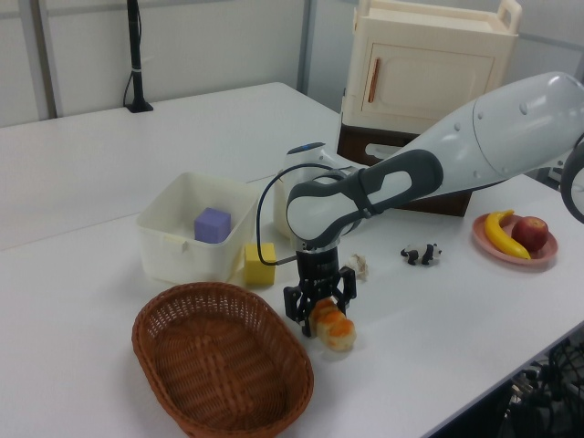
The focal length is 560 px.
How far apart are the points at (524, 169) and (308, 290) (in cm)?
44.9
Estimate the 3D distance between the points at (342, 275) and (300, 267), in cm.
9.3
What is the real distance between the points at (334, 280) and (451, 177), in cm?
38.0
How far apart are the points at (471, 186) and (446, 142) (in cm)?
6.7
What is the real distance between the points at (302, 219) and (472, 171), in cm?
24.5
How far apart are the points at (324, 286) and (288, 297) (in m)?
0.069
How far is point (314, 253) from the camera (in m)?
0.980
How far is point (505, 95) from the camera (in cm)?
65.1
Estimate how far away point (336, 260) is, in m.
0.977
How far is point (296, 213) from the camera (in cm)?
80.7
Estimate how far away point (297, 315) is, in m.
0.992
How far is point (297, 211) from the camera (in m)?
0.804
